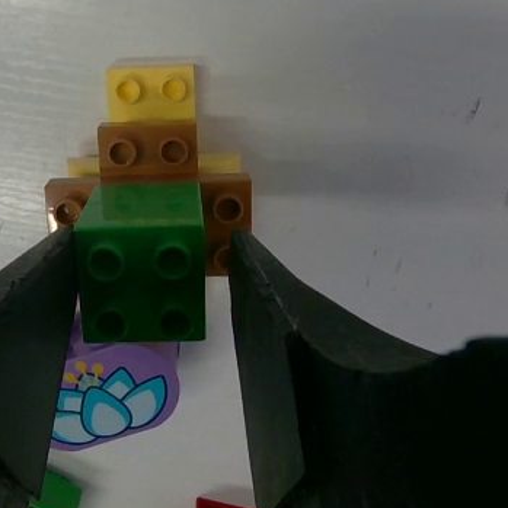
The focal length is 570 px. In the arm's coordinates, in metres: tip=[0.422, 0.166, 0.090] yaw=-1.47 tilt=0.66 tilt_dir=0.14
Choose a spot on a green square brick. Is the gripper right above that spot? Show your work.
Green square brick: at (140, 246)
Going straight down, the gripper lands at: (152, 242)
Gap right in the picture: about -0.002 m
Gap up in the picture: about 0.002 m
Picture right, in the arm's axes = (cos(yaw), sin(yaw)) = (cos(-1.47), sin(-1.47)) = (0.101, -0.995)
Picture up, in the arm's axes = (-sin(yaw), cos(yaw)) = (0.995, 0.101)
Move = gap right * picture right + gap up * picture up = -0.002 * (0.101, -0.995) + 0.002 * (0.995, 0.101) = (0.002, 0.002) m
Target = tip + move = (0.422, 0.166) + (0.002, 0.002) = (0.424, 0.168) m
Length of the move = sqrt(0.002^2 + 0.002^2) = 0.003 m
Lined up (within 0.02 m)? 0.003 < 0.02, so yes
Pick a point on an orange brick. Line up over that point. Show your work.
Orange brick: at (153, 149)
Going straight down, the gripper lands at: (152, 242)
Gap right in the picture: about -0.003 m
Gap up in the picture: about 0.017 m
Picture right, in the arm's axes = (cos(yaw), sin(yaw)) = (cos(-1.47), sin(-1.47)) = (0.101, -0.995)
Picture up, in the arm's axes = (-sin(yaw), cos(yaw)) = (0.995, 0.101)
Move = gap right * picture right + gap up * picture up = -0.003 * (0.101, -0.995) + 0.017 * (0.995, 0.101) = (0.017, 0.005) m
Target = tip + move = (0.422, 0.166) + (0.017, 0.005) = (0.439, 0.171) m
Length of the move = sqrt(0.017^2 + 0.005^2) = 0.018 m
Already lined up (within 0.02 m)? 0.018 < 0.02, so yes
